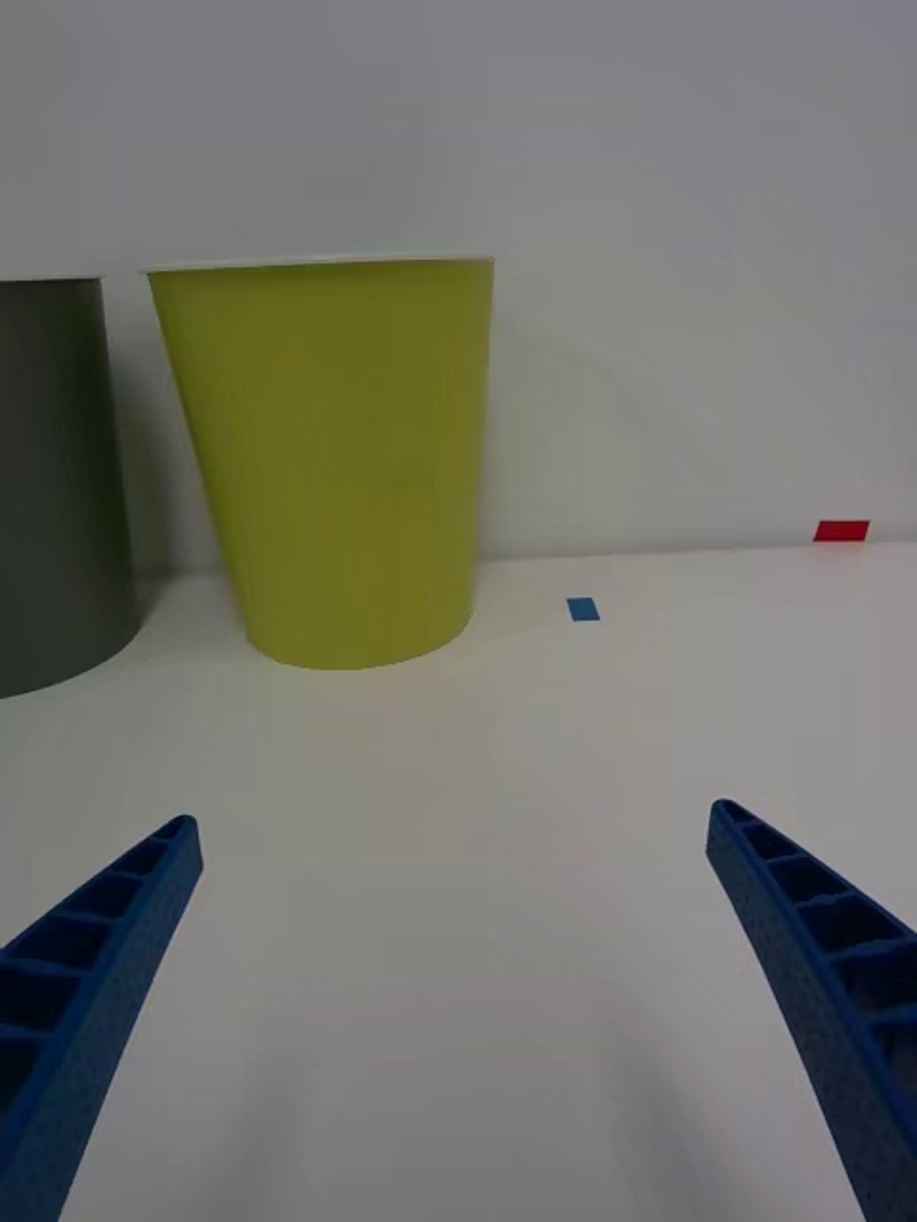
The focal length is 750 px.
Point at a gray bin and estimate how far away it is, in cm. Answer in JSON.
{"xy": [65, 554], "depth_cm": 43.6}
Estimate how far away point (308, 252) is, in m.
0.520
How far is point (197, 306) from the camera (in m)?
0.370
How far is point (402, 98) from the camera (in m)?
0.480
